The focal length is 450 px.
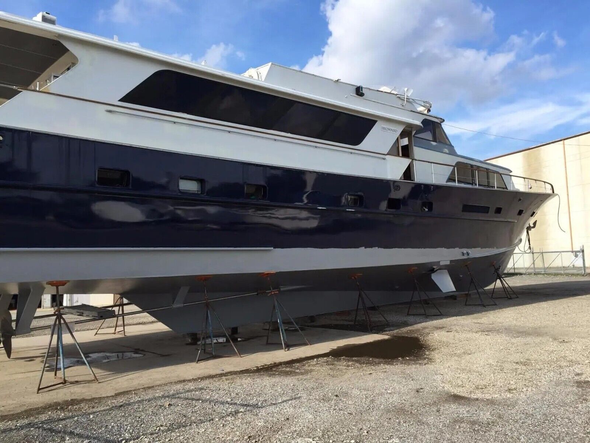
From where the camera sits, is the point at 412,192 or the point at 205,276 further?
the point at 412,192

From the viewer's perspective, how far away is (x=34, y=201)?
440cm

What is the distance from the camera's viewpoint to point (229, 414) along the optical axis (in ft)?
11.1

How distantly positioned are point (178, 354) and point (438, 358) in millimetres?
3398

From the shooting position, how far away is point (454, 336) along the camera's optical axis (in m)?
6.29

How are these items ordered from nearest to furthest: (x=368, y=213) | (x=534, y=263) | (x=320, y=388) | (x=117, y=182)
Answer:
(x=320, y=388) < (x=117, y=182) < (x=368, y=213) < (x=534, y=263)

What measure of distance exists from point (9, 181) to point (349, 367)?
12.7ft

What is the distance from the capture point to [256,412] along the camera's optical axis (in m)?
3.40

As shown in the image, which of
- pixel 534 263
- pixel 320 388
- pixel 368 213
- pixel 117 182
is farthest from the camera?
pixel 534 263

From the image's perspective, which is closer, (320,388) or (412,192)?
(320,388)

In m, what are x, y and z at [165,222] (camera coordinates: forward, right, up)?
(5.15, -1.49, -0.01)

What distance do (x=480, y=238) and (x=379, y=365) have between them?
507 centimetres

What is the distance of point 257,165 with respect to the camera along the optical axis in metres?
5.91

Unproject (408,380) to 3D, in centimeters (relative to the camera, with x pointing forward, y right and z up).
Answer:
(413, 104, -146)

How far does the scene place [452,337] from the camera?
6.22 meters

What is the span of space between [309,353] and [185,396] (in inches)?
83.0

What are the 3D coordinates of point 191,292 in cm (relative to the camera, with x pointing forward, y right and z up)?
(617, -142, -97)

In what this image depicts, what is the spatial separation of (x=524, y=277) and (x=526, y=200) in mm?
9700

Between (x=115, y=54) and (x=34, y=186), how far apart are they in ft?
6.04

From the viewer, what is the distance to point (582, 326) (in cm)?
654

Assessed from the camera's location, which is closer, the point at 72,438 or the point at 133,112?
the point at 72,438

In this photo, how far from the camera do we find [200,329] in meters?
6.39

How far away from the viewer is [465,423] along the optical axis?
299 cm
